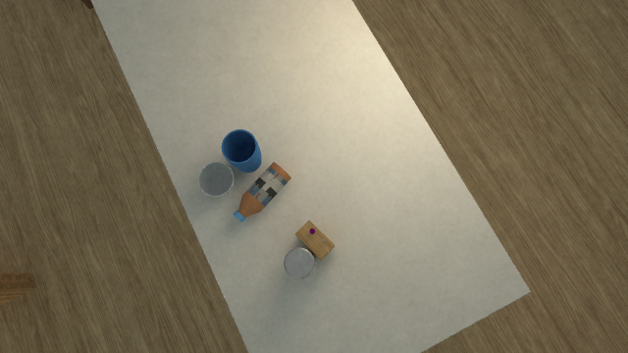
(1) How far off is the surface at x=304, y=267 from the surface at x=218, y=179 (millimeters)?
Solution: 335
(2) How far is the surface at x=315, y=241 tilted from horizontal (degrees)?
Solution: 0
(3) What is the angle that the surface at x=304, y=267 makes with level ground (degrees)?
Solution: 1
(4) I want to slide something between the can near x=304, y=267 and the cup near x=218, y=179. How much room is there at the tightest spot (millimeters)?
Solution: 208
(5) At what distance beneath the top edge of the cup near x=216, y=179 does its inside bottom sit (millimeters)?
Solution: 58
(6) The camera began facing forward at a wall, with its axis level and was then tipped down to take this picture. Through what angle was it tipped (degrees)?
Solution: 77
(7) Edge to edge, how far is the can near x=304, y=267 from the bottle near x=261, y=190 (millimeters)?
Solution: 127
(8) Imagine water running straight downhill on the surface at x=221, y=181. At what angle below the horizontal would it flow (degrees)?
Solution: 0
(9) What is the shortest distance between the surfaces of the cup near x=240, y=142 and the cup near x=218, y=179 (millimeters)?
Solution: 9
